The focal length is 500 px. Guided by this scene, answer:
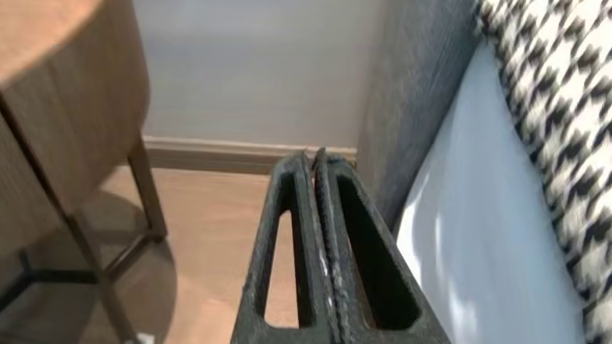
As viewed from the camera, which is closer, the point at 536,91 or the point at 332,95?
the point at 536,91

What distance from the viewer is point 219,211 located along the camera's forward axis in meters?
0.940

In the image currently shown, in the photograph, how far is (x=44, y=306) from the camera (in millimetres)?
792

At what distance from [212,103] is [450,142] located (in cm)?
52.7

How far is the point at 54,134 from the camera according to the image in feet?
1.157

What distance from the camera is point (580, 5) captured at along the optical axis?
237 mm

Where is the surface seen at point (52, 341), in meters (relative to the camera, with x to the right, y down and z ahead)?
(-0.402, 0.270, 0.753)

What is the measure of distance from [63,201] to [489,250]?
0.322 m

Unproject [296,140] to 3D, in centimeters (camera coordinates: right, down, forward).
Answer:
(-2.0, -5.8, 92.1)

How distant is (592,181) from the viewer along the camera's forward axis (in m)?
0.202

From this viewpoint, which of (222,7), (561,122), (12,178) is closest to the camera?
(561,122)

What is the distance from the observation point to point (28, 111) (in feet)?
1.068

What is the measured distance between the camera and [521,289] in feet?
0.939

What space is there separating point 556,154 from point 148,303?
2.377 feet

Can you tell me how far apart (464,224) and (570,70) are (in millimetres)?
161

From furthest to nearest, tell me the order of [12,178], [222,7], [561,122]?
[222,7] → [12,178] → [561,122]

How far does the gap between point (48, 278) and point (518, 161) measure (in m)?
0.725

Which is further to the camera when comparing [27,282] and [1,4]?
[27,282]

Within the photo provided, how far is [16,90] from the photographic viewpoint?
0.312 m

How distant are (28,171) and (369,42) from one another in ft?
1.744

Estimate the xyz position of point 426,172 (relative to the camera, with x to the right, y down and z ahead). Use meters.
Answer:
(0.114, 0.000, 0.495)

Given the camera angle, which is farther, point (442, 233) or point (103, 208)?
point (103, 208)

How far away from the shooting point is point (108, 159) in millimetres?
420
